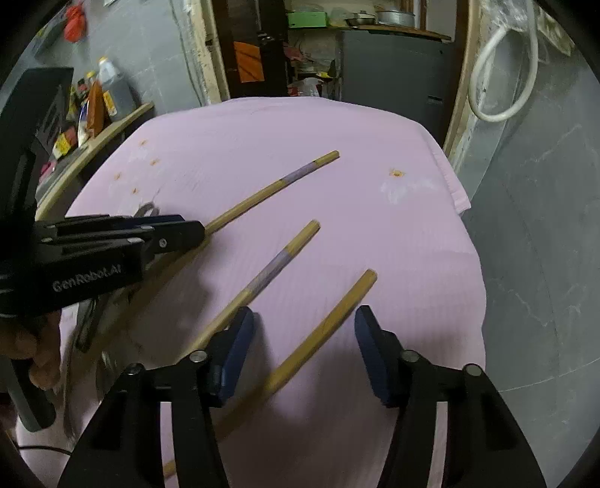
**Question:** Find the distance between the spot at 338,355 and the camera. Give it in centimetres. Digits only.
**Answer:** 10.7

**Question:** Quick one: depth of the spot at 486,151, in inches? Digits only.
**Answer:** 18.0

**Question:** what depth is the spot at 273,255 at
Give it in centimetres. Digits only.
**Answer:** 14.3

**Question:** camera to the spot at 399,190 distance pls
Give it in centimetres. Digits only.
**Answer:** 17.1

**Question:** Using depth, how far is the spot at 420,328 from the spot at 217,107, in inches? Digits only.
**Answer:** 14.0

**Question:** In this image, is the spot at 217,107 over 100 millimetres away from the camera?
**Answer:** yes

